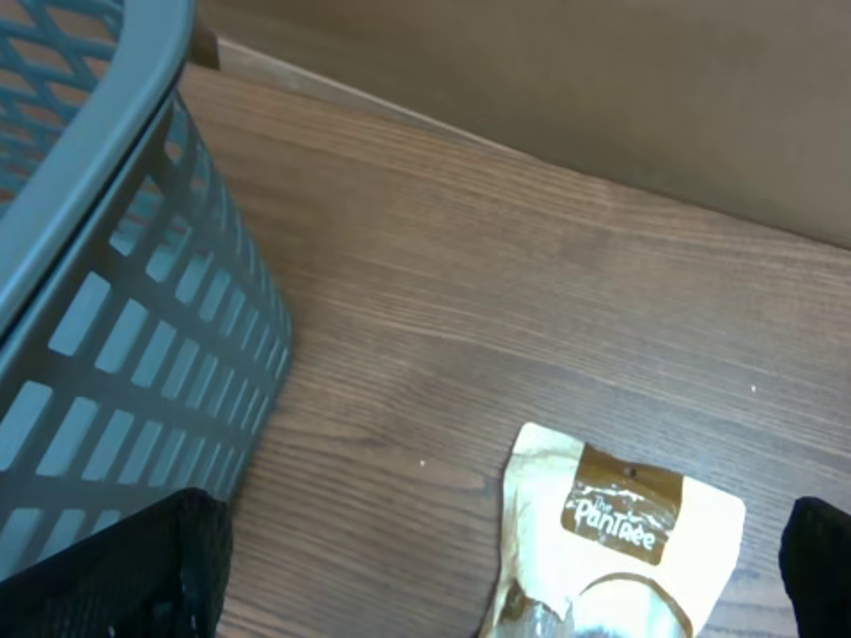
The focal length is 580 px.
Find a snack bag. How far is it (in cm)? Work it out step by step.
Position in the image: (623, 532)
Edges: (502, 529), (735, 565)
Apparent span = √((735 - 502)² + (565 - 529)²) = 236 px
Actual span ≈ 14.9 cm
Distance from the camera = focal length · actual span / apparent span = 580 · 14.9 / 236 = 36.6 cm
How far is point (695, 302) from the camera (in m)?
0.44
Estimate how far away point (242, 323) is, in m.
0.30
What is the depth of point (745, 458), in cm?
39.5
